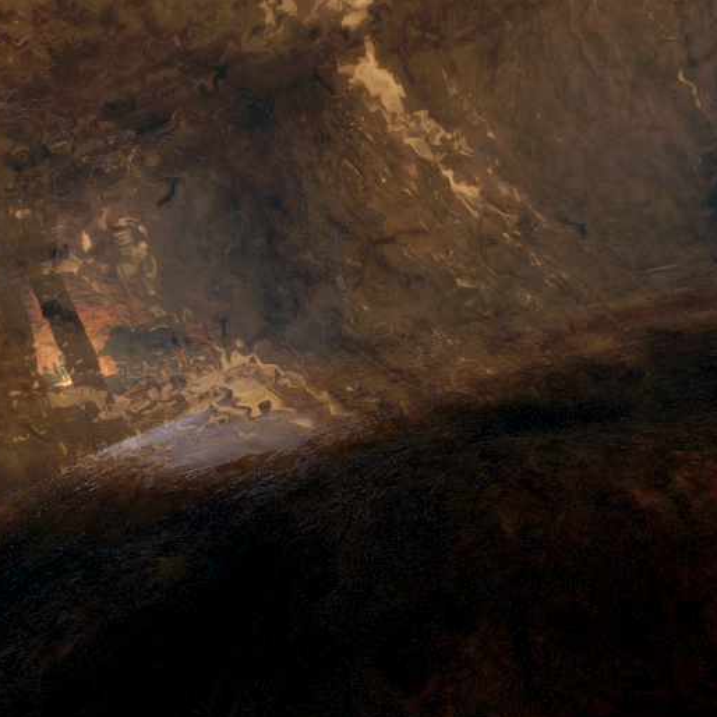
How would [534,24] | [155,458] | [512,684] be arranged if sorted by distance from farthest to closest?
[534,24], [155,458], [512,684]

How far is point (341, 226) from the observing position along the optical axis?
7.76m

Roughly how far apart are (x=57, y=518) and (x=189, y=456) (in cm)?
87

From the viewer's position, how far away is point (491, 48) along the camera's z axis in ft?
24.6

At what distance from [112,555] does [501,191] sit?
7728 mm

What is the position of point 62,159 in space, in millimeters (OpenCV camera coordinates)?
(-4959, -3325, 8030)

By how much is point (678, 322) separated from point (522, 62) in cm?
643

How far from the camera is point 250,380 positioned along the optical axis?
305 inches

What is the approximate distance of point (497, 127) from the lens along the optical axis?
8.58m

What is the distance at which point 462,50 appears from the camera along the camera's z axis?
24.0ft

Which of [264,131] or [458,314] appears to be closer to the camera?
[458,314]

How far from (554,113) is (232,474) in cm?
938

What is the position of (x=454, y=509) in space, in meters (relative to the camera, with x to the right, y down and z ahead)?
(0.37, 0.58, 1.65)

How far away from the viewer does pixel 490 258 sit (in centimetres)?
804

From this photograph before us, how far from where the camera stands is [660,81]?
8.38 m

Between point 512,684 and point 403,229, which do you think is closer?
point 512,684

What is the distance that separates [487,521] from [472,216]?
7.10 metres

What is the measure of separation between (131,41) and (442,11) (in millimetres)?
4337

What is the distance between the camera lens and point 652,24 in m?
7.77

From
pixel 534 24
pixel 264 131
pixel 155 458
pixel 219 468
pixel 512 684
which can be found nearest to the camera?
pixel 512 684

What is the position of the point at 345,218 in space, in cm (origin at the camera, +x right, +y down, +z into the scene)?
(-19, -230, 753)

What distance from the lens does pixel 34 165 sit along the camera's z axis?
778cm

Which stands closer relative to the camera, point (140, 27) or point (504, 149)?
point (140, 27)
